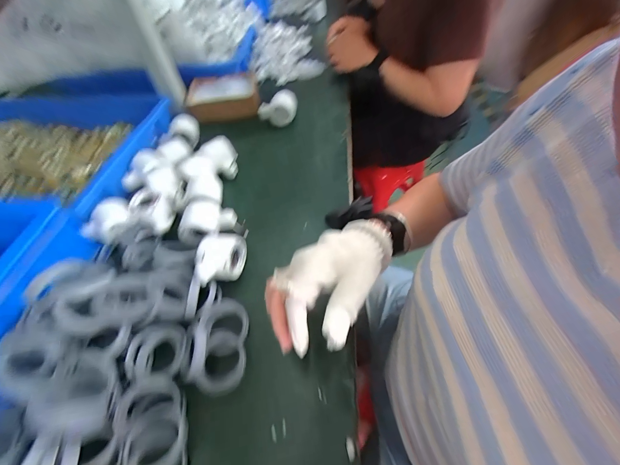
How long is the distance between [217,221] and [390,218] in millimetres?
270

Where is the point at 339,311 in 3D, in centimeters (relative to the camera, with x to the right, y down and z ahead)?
(2.5, 6.9, 22.8)

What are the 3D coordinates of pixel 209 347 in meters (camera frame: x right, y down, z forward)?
(-0.124, 0.143, 0.323)

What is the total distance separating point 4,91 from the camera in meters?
0.871

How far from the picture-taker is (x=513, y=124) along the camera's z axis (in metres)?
0.234

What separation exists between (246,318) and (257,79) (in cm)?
80.1

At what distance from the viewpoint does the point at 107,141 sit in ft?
2.025

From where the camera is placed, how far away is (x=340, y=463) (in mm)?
272

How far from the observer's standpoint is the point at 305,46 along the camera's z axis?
3.379 feet

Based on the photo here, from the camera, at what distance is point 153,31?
564 millimetres

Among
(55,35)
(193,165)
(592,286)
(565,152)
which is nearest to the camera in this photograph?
(592,286)

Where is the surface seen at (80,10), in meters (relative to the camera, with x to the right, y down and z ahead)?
(-0.524, -0.507, 0.597)

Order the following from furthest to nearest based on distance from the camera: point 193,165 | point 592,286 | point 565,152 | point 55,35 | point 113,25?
point 55,35 → point 113,25 → point 193,165 → point 565,152 → point 592,286

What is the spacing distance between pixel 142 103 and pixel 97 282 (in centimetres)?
55.4

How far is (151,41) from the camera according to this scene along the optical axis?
0.600 meters

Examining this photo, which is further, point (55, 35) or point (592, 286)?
point (55, 35)

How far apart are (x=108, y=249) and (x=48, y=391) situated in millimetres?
211

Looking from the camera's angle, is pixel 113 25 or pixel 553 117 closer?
pixel 553 117

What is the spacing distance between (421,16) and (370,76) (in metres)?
0.253

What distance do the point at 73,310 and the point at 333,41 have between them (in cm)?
89.2

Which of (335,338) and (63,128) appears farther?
(63,128)

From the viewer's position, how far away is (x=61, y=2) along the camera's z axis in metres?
0.590

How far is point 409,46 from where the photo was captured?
2.713ft
